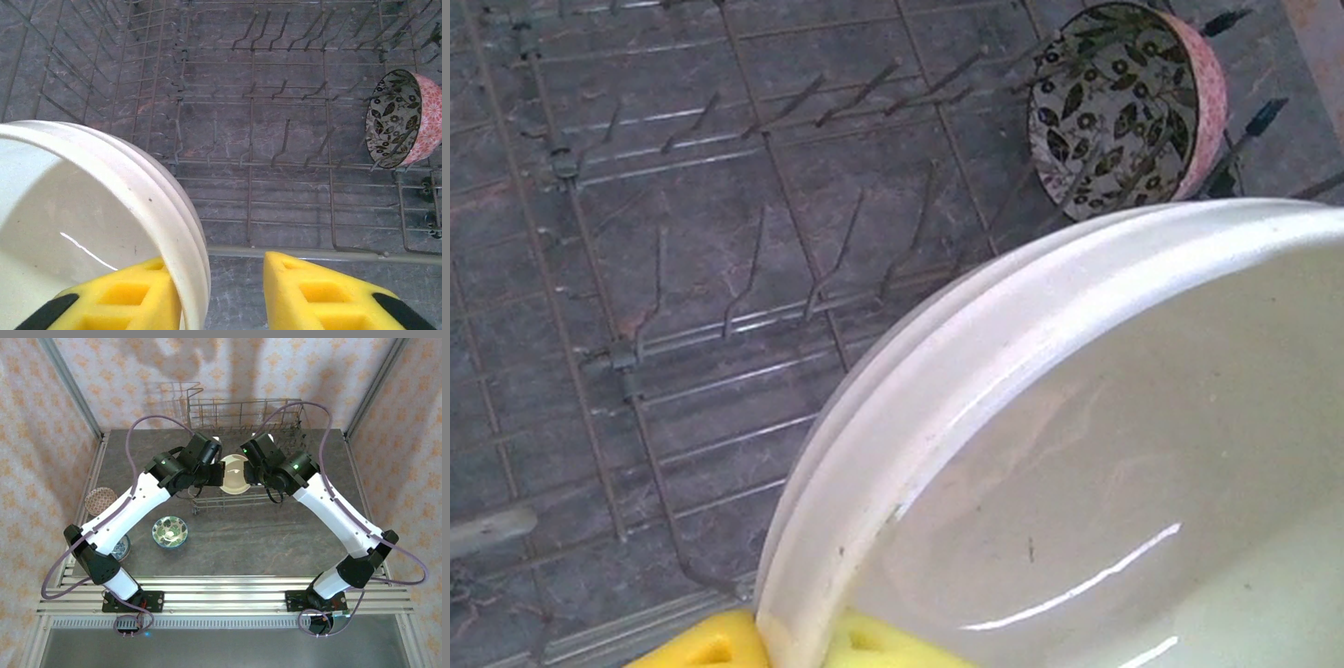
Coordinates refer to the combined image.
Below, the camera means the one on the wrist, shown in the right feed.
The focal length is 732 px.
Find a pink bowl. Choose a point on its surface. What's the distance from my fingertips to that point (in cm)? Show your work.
Where the fingertips would meet: at (799, 650), depth ≈ 9.4 cm
Pink bowl: at (1128, 106), depth ≈ 42.2 cm
Ahead = object depth - fingertip depth = 42.2 - 9.4 = 32.8 cm
Right of the fingertips ≈ 19.6 cm
Down from the fingertips ≈ -19.5 cm
Total distance = sqrt(ahead^2 + right^2 + down^2) = sqrt(32.8^2 + 19.6^2 + (-19.5)^2) = 42.9 cm
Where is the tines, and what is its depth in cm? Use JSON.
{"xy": [757, 276], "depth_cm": 40.9}
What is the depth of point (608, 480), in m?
0.363
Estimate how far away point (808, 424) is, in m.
0.400
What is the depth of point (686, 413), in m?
0.384
